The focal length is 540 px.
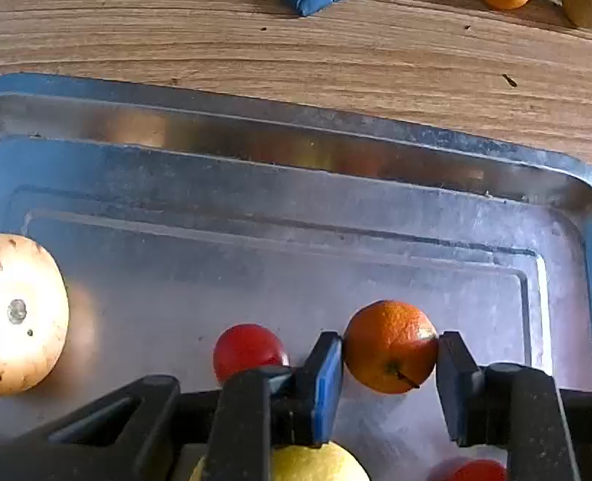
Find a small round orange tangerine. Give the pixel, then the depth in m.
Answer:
[390,346], 0.136 m

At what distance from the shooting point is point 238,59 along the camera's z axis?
0.740 feet

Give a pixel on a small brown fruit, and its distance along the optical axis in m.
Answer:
(588,5), 0.242 m

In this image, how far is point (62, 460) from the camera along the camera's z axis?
0.069 metres

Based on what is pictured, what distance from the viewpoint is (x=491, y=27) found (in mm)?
249

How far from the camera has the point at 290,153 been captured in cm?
20.3

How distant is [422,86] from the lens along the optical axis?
0.755 feet

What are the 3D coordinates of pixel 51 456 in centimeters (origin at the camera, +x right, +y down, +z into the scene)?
(-3.8, 3.2, 7.0)

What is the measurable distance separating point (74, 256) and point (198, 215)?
0.050 m

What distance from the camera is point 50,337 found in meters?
0.154

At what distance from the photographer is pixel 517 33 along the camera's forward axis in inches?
9.83

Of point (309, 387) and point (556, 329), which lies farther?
point (556, 329)

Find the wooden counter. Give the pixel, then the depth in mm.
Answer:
(456, 53), 240 mm

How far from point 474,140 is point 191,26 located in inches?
5.36

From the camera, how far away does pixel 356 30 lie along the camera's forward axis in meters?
0.238

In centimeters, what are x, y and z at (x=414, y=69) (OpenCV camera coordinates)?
(5.3, -7.8, 23.3)

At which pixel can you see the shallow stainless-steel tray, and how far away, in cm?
[268,119], 19.8 cm

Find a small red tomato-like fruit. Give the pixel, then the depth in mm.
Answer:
(248, 350), 165 mm

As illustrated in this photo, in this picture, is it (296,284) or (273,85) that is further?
(273,85)

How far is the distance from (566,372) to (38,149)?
22.9 cm

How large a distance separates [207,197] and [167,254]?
1.03 inches

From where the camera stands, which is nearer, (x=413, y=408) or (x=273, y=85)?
(x=413, y=408)
